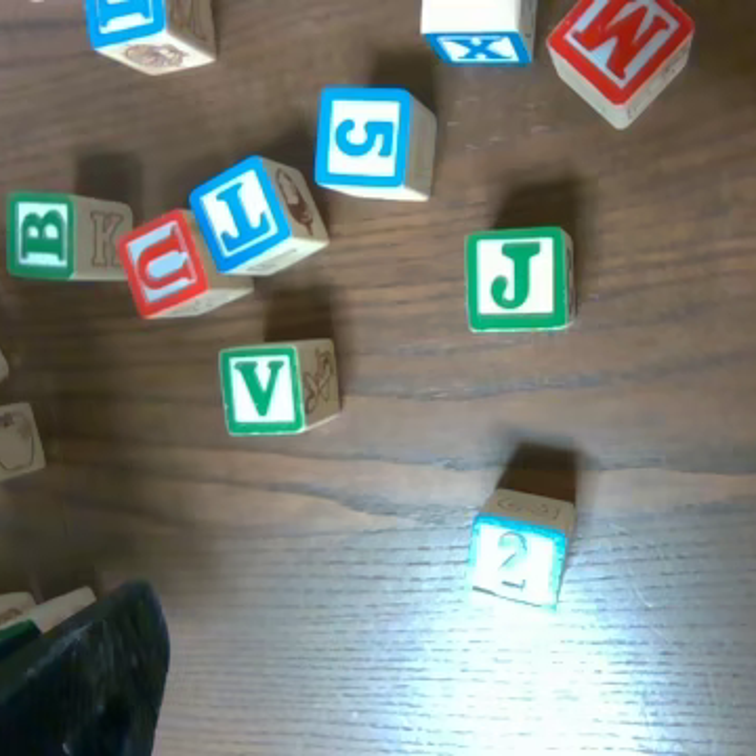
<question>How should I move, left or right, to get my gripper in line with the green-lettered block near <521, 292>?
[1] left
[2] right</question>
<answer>2</answer>
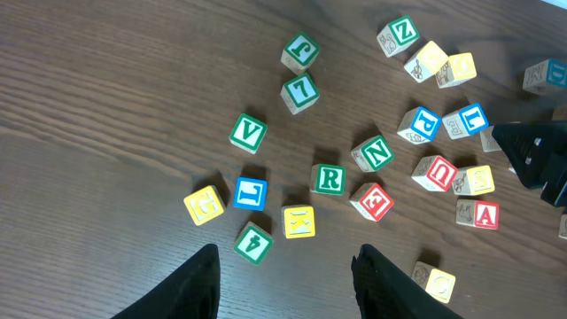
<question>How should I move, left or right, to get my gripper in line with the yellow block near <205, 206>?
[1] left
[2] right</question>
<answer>1</answer>
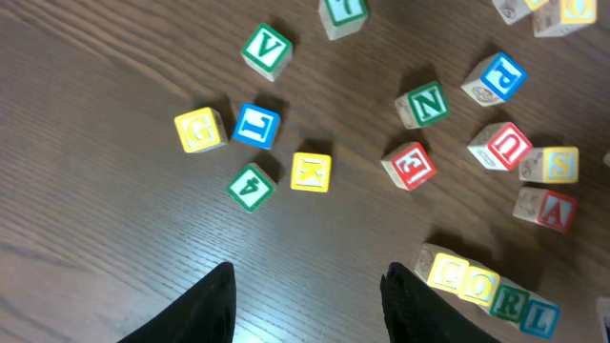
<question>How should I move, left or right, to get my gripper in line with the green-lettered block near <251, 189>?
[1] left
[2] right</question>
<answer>1</answer>
